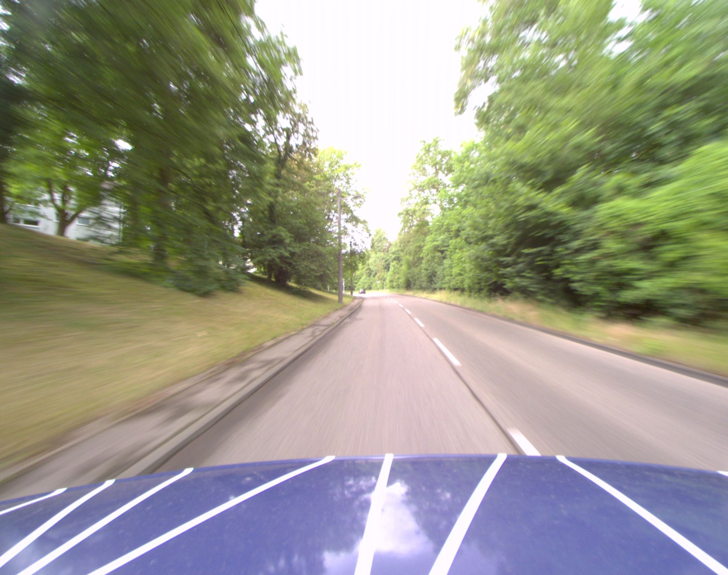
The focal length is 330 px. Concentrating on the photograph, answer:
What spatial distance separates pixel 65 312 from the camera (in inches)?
276

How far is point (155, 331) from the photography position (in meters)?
7.72

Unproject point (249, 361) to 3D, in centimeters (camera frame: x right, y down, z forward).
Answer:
(-251, 165, 770)

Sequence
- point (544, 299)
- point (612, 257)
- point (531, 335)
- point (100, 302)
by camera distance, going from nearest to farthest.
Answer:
1. point (612, 257)
2. point (100, 302)
3. point (531, 335)
4. point (544, 299)

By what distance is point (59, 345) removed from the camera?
229 inches

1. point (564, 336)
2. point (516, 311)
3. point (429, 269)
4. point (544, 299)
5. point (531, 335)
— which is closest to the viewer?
point (564, 336)

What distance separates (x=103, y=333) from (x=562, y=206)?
457 inches

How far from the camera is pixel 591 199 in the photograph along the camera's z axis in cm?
921

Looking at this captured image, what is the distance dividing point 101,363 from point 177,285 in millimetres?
5822

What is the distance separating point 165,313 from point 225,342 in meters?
1.82

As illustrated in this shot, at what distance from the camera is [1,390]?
4353 millimetres

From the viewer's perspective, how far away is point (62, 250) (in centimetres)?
1149

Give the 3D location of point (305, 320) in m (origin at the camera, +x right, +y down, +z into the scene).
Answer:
(-2.35, 1.41, 14.30)

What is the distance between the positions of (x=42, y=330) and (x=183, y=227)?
214 inches

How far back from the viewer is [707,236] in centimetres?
646

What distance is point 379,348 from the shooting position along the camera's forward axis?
9.03 metres

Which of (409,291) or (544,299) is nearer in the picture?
(544,299)

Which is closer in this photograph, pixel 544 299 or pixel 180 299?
pixel 180 299

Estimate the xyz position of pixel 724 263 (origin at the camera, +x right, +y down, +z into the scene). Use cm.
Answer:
(623, -42, 527)

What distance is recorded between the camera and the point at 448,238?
32280mm

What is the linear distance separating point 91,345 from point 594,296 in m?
11.0

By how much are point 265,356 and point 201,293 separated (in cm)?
574

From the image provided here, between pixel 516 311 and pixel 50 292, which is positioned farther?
pixel 516 311
